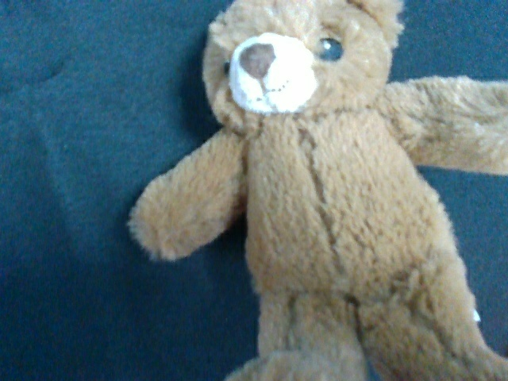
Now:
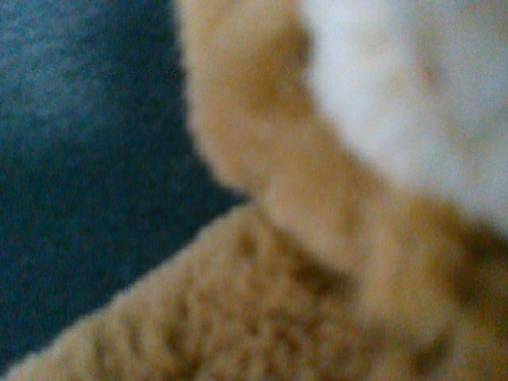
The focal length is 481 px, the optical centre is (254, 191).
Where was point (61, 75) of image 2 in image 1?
[147, 111]
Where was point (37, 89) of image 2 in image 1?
[141, 117]
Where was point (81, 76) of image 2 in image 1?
[154, 111]
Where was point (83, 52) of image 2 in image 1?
[153, 104]
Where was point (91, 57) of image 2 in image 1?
[156, 105]
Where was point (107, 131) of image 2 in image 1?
[164, 127]
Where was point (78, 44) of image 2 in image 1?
[152, 101]
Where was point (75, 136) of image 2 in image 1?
[154, 130]
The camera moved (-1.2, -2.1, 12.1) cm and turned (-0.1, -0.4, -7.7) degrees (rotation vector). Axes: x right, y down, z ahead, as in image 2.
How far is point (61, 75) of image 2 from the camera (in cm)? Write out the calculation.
Match in image 1: (147, 111)
Lens distortion: small
Without the rotation = (147, 111) rotated by (0.1, 0.4, 7.7) degrees = (162, 97)
Disparity in x = 162 - 61 = 101 px
Pixels from centre = 162 - 254 = -92 px
Depth = (focal length × move right - pixels from centre × move ahead) / disparity = (481 × (-1.2) - (-92) × 12.1) / 101 = (-577.2 - (-1113.2)) / 101 = 536 / 101 = 5.3 cm
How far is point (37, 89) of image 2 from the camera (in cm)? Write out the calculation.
Match in image 1: (141, 117)
Lens distortion: small
Without the rotation = (141, 117) rotated by (0.1, 0.4, 7.7) degrees = (155, 102)
Disparity in x = 155 - 37 = 118 px
Pixels from centre = 155 - 254 = -99 px
Depth = (focal length × move right - pixels from centre × move ahead) / disparity = (481 × (-1.2) - (-99) × 12.1) / 118 = (-577.2 - (-1197.9)) / 118 = 620.7 / 118 = 5.3 cm
